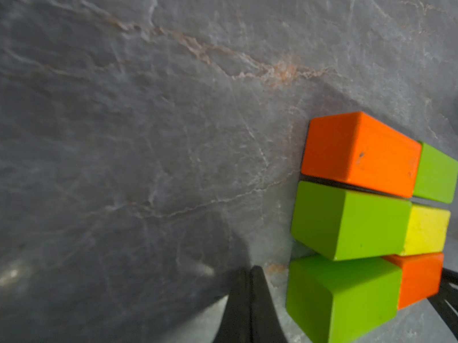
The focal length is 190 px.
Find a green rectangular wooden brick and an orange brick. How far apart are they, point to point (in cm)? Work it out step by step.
Green rectangular wooden brick: at (438, 167), depth ≈ 12.0 cm
Orange brick: at (356, 151), depth ≈ 8.3 cm
Difference in the image plane ≈ 7.4 cm
Depth difference = 12.0 − 8.3 = 3.7 cm
Total distance = √(difference in the image plane² + depth difference²) = √(7.4² + 3.7²) = 8.3 cm
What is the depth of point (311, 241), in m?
0.095
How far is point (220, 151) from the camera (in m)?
0.087
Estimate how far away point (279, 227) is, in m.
0.106
